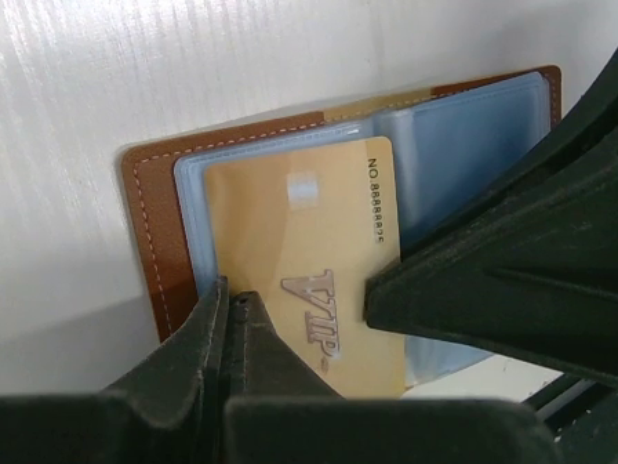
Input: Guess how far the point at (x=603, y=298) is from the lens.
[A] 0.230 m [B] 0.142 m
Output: [B]
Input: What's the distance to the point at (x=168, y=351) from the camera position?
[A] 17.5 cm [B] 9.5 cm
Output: [B]
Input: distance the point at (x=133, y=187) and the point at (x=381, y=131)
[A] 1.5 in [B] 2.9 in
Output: [B]
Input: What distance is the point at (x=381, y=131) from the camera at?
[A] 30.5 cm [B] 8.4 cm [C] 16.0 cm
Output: [C]
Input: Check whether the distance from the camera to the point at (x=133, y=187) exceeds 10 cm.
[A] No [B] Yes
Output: [B]
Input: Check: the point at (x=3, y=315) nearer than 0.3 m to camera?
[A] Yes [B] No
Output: [A]
